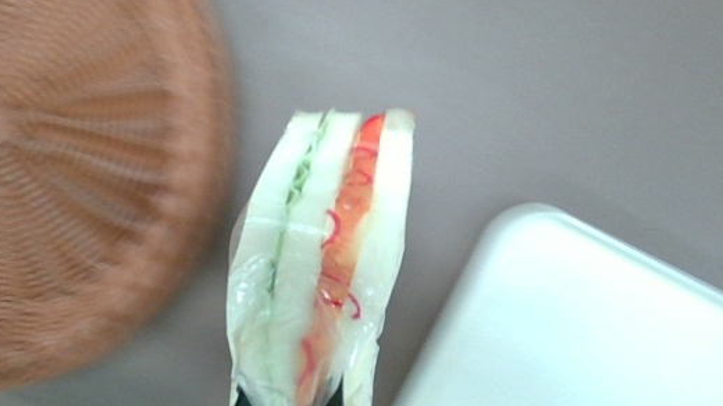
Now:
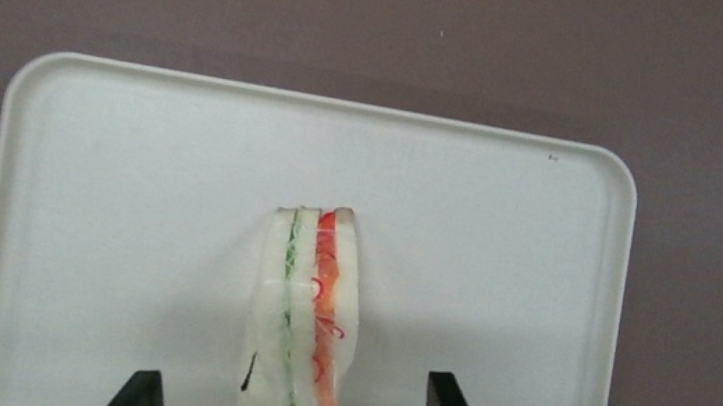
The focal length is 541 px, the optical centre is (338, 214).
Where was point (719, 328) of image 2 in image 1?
out of view
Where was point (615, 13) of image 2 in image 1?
out of view
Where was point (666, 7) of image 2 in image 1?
out of view
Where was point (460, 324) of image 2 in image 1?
out of view
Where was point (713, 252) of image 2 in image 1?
out of view
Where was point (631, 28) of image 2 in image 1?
out of view
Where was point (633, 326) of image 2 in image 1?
out of view
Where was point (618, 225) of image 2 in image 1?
out of view
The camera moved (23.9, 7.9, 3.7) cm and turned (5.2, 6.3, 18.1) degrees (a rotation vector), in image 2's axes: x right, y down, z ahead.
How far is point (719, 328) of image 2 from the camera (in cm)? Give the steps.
Match in image 1: out of view, so can't triangulate
Depth ~ 35.7 cm
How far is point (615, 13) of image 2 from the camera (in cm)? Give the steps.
Match in image 1: out of view, so can't triangulate
Depth ~ 34.7 cm
